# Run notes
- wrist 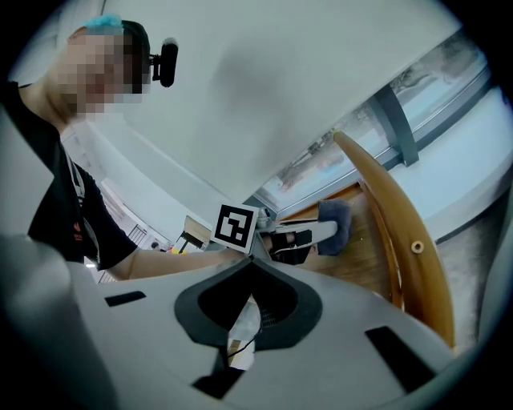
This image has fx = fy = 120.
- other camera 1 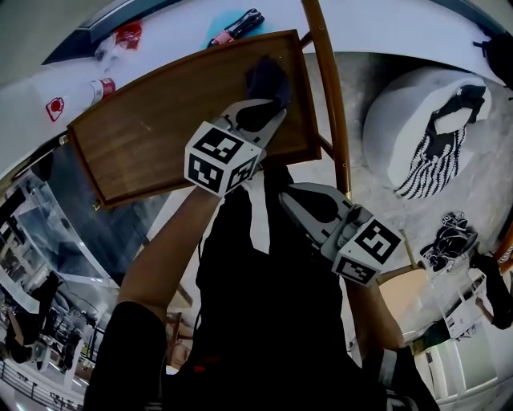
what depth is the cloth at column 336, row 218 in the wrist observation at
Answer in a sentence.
The depth of the cloth at column 336, row 218 in the wrist observation is 17.4 centimeters.
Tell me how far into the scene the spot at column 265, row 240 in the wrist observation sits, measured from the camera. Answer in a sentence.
In camera coordinates, the spot at column 265, row 240 in the wrist observation has a depth of 16.7 centimeters.
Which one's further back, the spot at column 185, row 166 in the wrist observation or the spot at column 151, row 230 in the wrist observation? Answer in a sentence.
Looking at the spot at column 185, row 166 in the wrist observation and the spot at column 151, row 230 in the wrist observation, the one further back is the spot at column 151, row 230 in the wrist observation.
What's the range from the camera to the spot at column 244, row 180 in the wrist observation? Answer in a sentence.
Looking through the camera, the spot at column 244, row 180 in the wrist observation is about 63.8 centimeters away.
